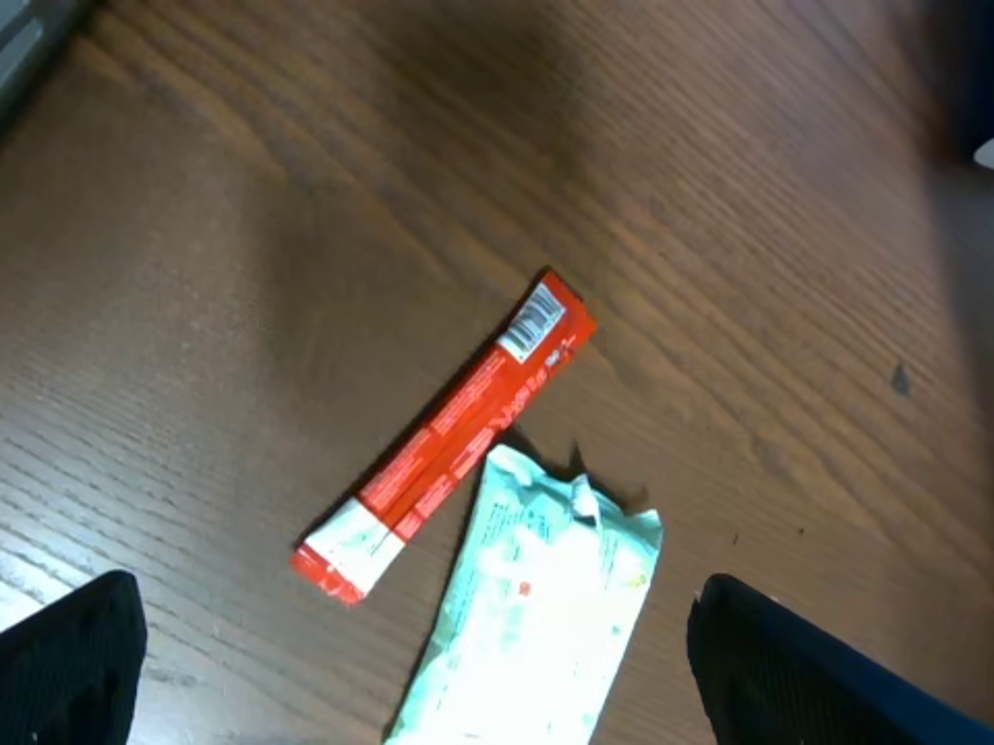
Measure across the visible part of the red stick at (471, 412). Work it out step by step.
Actual size ≈ 15.5 cm
Opposite edges: (318, 584), (576, 296)
Size in pixels = √((576 - 318)² + (584 - 296)²) = 387 px
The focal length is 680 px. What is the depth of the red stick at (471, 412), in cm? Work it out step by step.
Distance from the camera = focal length × actual size / size in pixels = 680 × 15.5 / 387 = 27.2 cm
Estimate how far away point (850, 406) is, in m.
0.332
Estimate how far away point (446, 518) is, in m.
0.276
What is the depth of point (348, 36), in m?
0.262
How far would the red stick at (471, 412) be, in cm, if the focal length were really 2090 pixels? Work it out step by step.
Distance from the camera = focal length × actual size / size in pixels = 2090 × 15.5 / 387 = 83.7 cm
